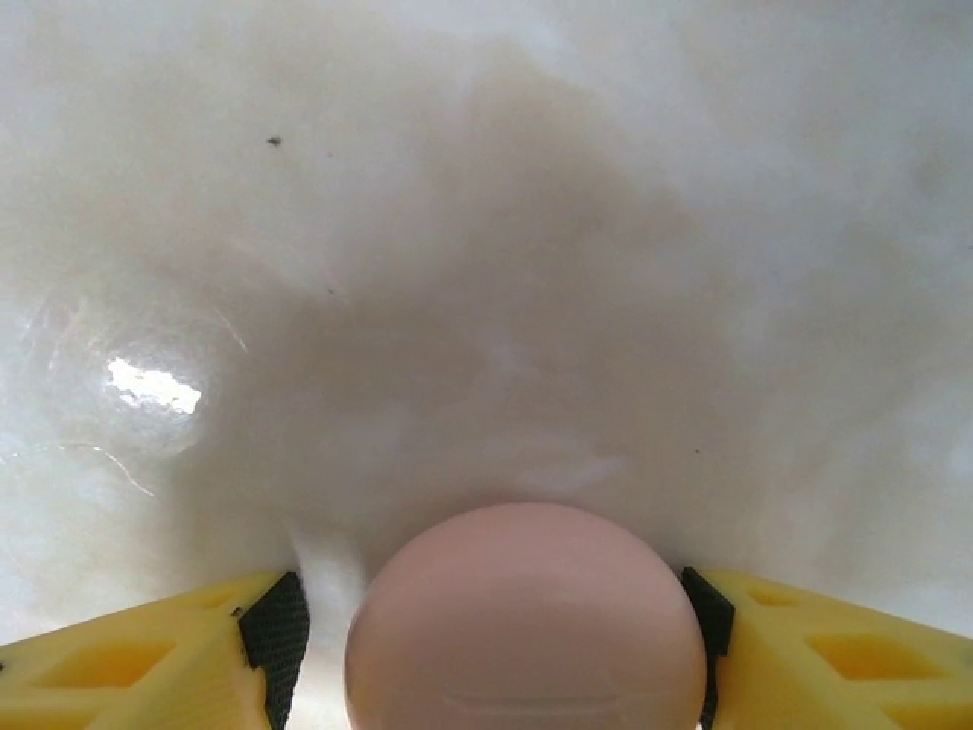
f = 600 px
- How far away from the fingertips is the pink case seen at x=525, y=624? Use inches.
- 0.9 in in a straight line.
